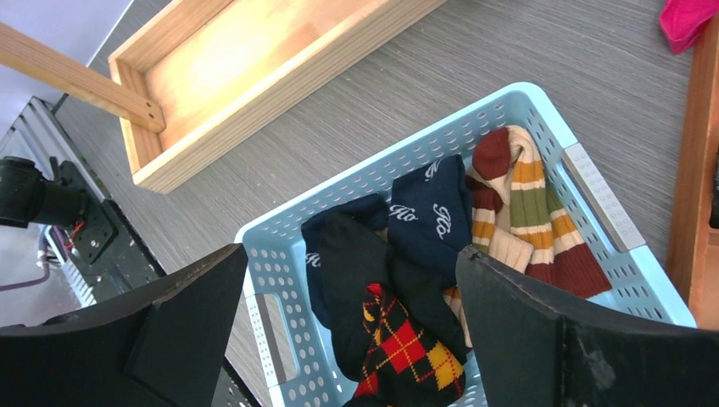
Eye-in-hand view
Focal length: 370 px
**Question:** Determine the left-right offset of the sock near (430, 208) from the fingertips. Measure in cm.
**Answer:** Right: 7.0 centimetres

**Question:** I need to line up with the blue basket near (643, 296). How far sideways, in cm?
**Answer:** Right: 19.4 centimetres

**Question:** If the end effector travels 5 centimetres straight along where it's pointed, does it stop short of the blue basket near (643, 296)?
**Answer:** No

**Question:** 20 centimetres forward along the gripper axis — would that still leave it short of the sock near (430, 208)?
**Answer:** No

